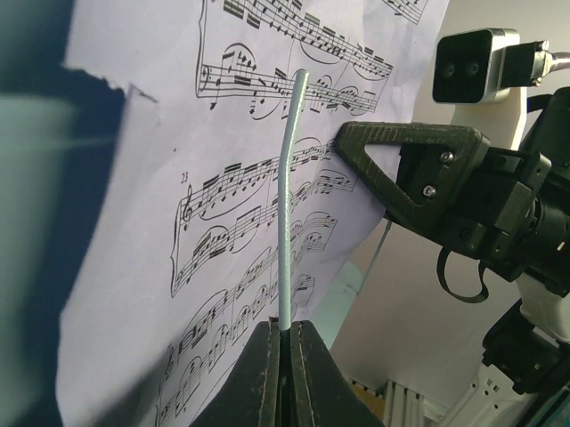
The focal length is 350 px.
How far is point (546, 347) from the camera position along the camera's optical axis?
0.449 m

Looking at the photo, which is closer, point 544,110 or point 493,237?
point 493,237

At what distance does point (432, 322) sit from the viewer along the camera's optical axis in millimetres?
794

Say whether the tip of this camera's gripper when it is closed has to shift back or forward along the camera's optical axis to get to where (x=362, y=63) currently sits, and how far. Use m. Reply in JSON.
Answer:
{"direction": "forward", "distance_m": 0.071}

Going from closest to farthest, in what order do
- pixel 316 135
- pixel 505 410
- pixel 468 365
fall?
1. pixel 316 135
2. pixel 505 410
3. pixel 468 365

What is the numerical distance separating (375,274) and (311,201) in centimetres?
66.0

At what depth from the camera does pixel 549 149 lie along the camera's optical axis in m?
0.238

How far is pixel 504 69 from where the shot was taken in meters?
0.198

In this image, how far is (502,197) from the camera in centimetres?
18.7

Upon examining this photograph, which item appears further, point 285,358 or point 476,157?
point 476,157

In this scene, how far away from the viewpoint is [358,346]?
87.1cm

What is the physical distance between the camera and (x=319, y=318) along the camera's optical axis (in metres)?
0.292

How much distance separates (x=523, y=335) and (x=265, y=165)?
1.652ft

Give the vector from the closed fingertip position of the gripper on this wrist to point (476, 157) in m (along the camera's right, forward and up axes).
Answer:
(0.109, 0.101, 0.068)

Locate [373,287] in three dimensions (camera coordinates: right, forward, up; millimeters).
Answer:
(210, 816, -165)

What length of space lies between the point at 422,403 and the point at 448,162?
0.833 metres

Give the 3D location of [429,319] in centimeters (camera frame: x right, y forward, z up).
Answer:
(33.3, 79.3, -23.4)

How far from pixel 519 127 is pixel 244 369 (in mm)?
229

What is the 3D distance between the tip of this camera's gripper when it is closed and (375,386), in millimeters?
897

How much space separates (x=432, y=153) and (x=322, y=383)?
0.175 m

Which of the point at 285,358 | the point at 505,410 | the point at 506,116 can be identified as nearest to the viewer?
the point at 285,358

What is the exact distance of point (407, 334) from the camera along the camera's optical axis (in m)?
0.820

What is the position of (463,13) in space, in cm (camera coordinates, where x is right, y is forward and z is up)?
(30.5, 58.6, 34.5)

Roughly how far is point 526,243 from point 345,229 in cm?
13.0

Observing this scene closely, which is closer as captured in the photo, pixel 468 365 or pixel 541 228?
pixel 541 228

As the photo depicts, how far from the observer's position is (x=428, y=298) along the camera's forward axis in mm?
780

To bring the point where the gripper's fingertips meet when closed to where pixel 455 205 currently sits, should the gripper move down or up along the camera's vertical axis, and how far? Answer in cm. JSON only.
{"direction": "up", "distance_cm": 4.1}
